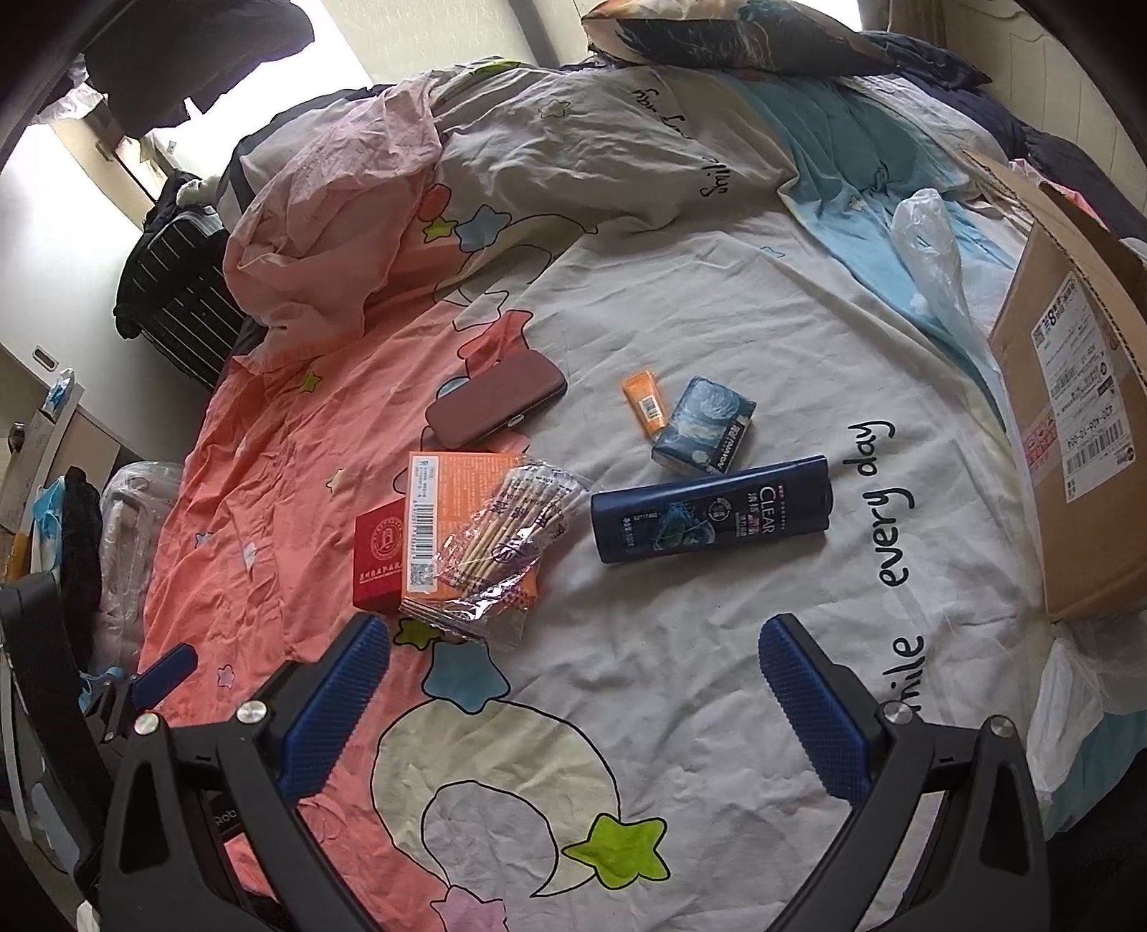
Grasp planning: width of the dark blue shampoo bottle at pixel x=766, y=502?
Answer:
I'd say 1.5in.
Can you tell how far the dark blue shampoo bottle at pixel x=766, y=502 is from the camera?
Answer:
It's about 8.6in away.
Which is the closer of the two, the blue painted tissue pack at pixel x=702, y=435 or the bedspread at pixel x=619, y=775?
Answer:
That's the bedspread.
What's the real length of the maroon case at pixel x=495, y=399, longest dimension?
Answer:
4.2in, roughly.
